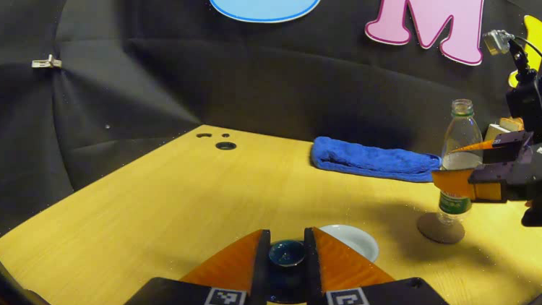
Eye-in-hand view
Is the point at x=264, y=168 more distant from the camera than 300 millimetres? (Y/N)

Y

what depth is the point at x=320, y=118 at
No need to be exact. Write numbers in words.

Six hundred twenty-four millimetres

Depth estimate for the point at x=371, y=136, please. No need to be exact. Write numbers in words.

Six hundred twenty-two millimetres

Depth to the point at x=214, y=159, please. No need to be exact. Write numbers in words.

Five hundred forty-one millimetres

Give the depth of the point at x=245, y=259 relative to the camera. No need to be exact. Write numbers in words.

One hundred twelve millimetres

How far do you reckon the point at x=371, y=136 is from the point at x=245, y=259? No need to be exact. Write numbers in words.

Six hundred four millimetres

Which is more close to camera, the point at x=274, y=153 or the point at x=272, y=173?

The point at x=272, y=173

